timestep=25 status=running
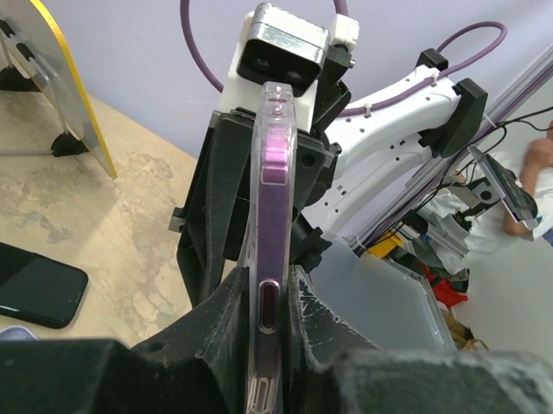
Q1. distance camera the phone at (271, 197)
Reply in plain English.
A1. 3.6 in or so.

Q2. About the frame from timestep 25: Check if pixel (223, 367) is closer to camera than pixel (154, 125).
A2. Yes

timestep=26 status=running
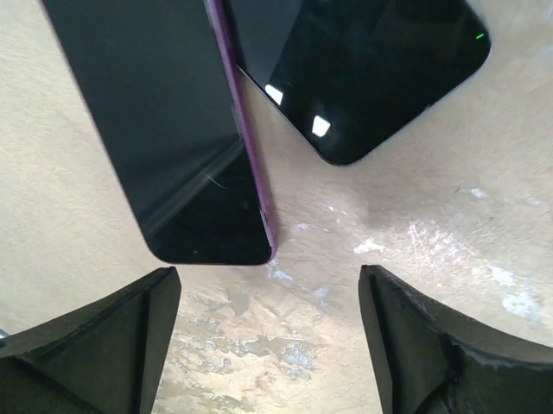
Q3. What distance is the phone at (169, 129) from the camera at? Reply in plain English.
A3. Roughly 6.1 in.

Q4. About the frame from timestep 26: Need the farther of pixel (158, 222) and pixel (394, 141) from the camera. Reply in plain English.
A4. It would be pixel (158, 222).

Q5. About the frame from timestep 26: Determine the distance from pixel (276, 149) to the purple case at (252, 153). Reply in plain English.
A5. Best guess: 0.4 in.

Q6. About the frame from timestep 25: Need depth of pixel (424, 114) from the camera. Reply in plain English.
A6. Estimated at 16.3 in.

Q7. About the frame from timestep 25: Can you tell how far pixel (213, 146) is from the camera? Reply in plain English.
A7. Estimated at 8.1 in.

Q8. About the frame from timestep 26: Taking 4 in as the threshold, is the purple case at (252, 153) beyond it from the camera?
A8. Yes

